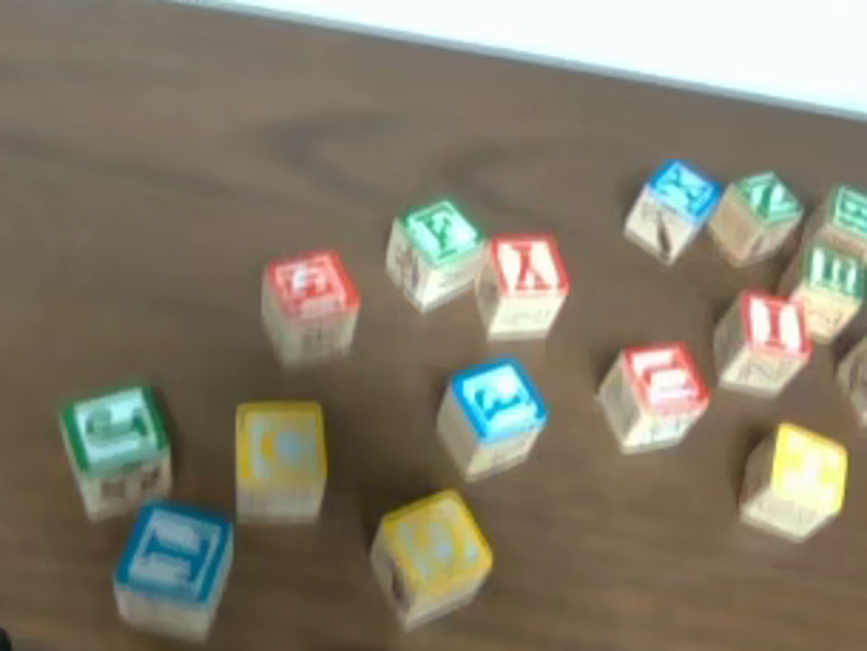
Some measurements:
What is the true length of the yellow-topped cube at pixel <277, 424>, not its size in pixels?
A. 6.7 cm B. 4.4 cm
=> B
